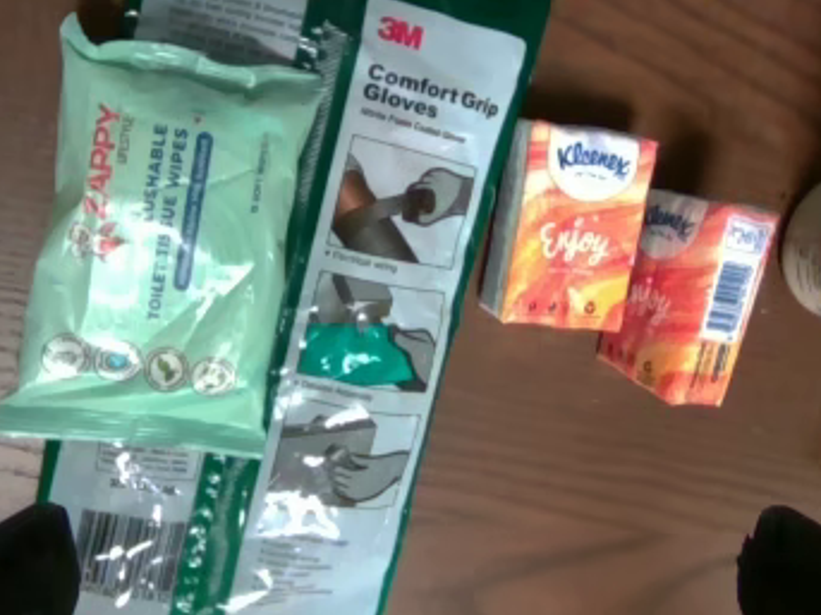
Input: If the robot was trying to centre the barcode seen at (128, 546), did its aim overshoot to the right?
1) no 2) yes
Output: 2) yes
Input: Which side should I shove the barcode seen at (128, 546) from, left or right, so it slides out of the frame across the more distant side edge?
1) left 2) right
Output: 1) left
